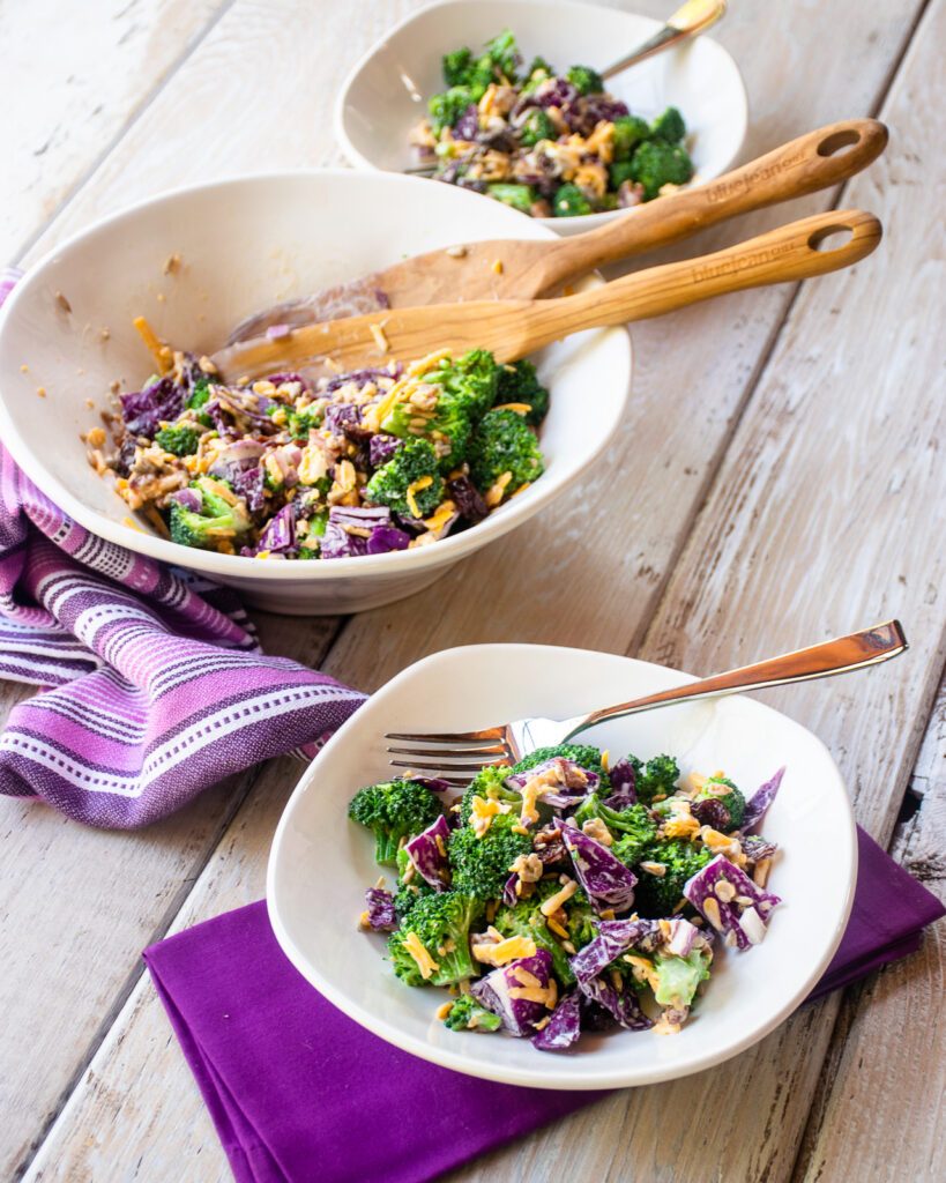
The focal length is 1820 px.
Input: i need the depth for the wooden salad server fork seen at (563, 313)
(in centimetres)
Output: 76.1
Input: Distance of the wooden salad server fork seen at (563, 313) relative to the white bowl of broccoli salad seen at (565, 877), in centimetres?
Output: 25.8
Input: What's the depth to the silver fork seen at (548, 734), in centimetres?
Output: 67.2
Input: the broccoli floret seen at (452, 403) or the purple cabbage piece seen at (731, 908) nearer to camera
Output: purple cabbage piece
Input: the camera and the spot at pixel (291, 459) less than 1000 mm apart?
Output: Yes
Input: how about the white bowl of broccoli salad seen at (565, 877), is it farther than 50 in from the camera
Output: No
